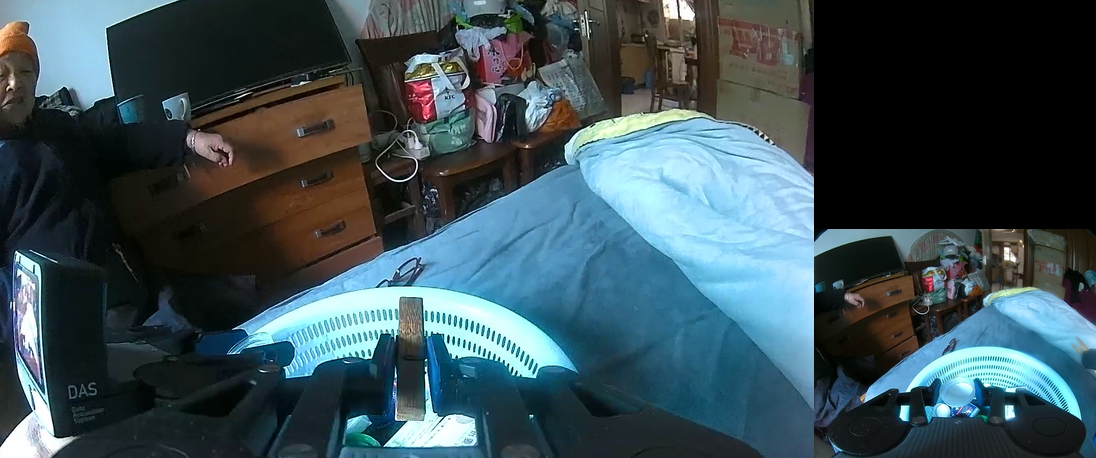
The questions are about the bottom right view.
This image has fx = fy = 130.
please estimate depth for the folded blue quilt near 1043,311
The folded blue quilt near 1043,311 sits about 68.5 centimeters away.
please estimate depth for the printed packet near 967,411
The printed packet near 967,411 sits about 25.7 centimeters away.
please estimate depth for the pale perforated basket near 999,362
The pale perforated basket near 999,362 sits about 37.4 centimeters away.
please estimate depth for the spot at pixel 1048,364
The spot at pixel 1048,364 sits about 47.1 centimeters away.
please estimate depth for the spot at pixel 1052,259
The spot at pixel 1052,259 sits about 107.0 centimeters away.
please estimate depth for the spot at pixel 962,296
The spot at pixel 962,296 sits about 160.5 centimeters away.
